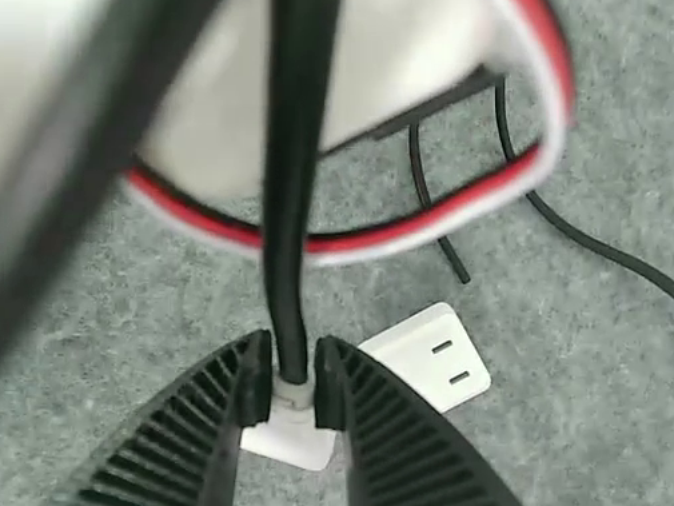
Which has the larger distance to the camera, the white plug located at [283, 442] or the white two-slot socket located at [433, 354]? Return JSON.
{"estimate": "white two-slot socket"}

Looking at this photo, what's the depth of point [127, 502], in centimetres? Return JSON.
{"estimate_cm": 8.3}

Estimate depth: point [563, 271]. In centimetres, please. Return JSON.
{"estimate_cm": 22.9}

